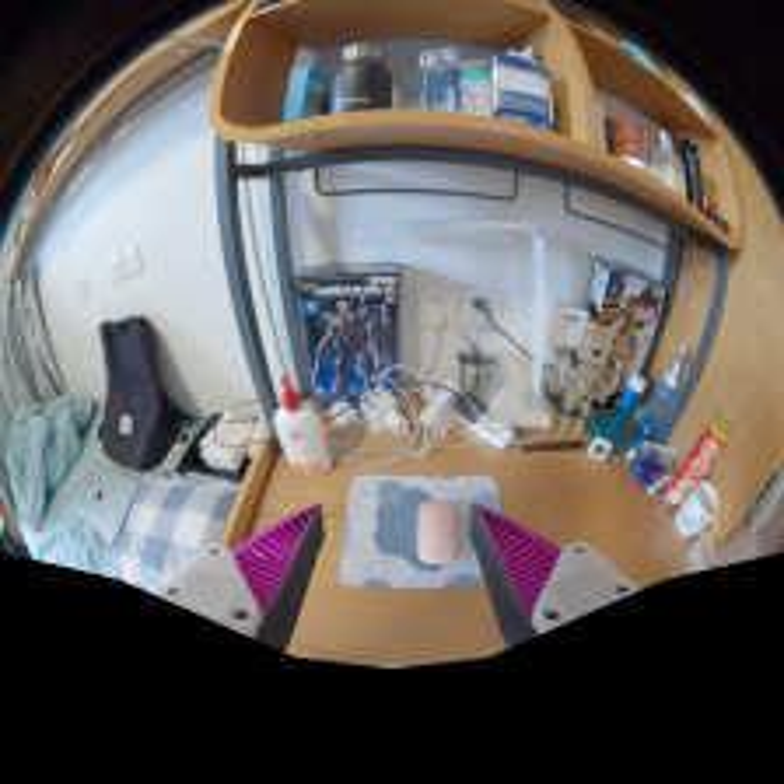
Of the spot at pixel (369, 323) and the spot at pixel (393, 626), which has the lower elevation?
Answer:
the spot at pixel (393, 626)
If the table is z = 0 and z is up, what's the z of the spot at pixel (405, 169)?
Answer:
22.2 inches
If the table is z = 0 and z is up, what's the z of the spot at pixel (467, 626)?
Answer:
0.0 inches
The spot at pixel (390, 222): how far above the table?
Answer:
17.5 inches
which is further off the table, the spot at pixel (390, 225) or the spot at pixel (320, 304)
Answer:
the spot at pixel (390, 225)
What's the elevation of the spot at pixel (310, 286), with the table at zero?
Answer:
12.9 inches
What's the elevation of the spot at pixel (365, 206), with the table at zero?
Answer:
18.9 inches
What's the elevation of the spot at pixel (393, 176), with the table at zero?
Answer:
21.7 inches
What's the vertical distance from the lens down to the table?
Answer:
20.4 inches
